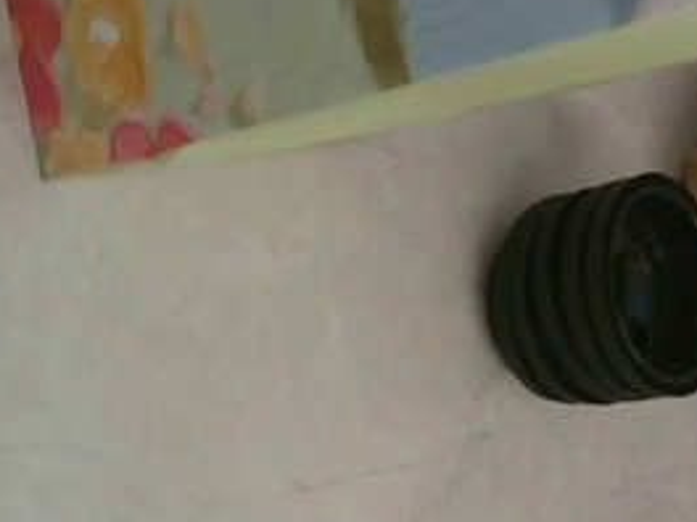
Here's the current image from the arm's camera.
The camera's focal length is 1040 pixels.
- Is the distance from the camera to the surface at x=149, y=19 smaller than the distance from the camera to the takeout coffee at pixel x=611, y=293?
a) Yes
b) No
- a)
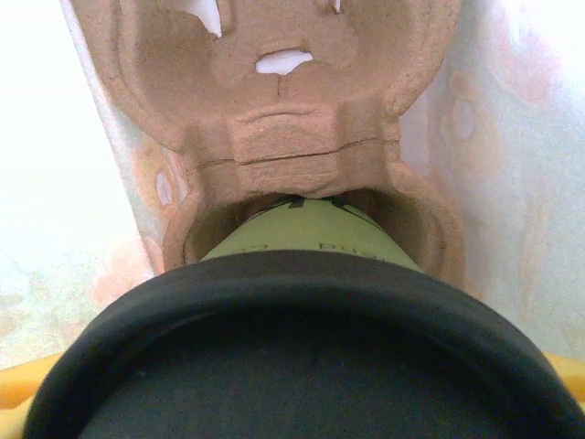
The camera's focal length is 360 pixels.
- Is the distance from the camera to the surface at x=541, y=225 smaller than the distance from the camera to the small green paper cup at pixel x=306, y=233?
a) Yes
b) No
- b)
